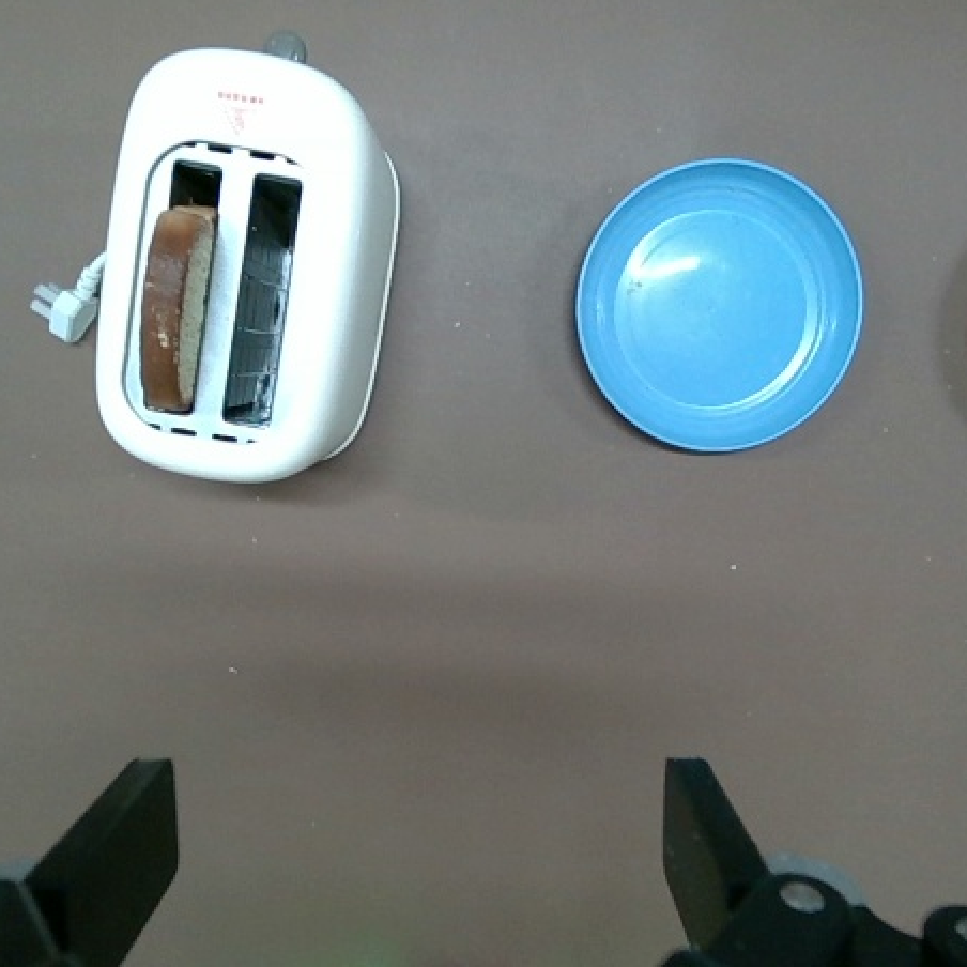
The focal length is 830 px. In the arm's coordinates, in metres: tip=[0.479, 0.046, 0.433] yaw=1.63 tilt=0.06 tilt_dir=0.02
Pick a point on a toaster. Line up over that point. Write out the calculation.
Toaster: at (251, 152)
Where the gripper would land: (463, 457)
Offset right in the image ≈ -0.103 m
Offset up in the image ≈ 0.182 m
Image right, in the arm's axes = (cos(yaw), sin(yaw)) = (cos(1.63), sin(1.63)) = (-0.059, 0.998)
Image up, in the arm's axes = (-sin(yaw), cos(yaw)) = (-0.998, -0.059)
Move = offset right × image right + offset up × image up = -0.103 × (-0.059, 0.998) + 0.182 × (-0.998, -0.059) = (-0.176, -0.114) m
Goal = tip + move = (0.479, 0.046) + (-0.176, -0.114) = (0.303, -0.068) m
Distance to move = √((-0.176)² + (-0.114)²) = 0.210 m
Already lined up (within 0.02 m)? 0.210 ≥ 0.02, so no
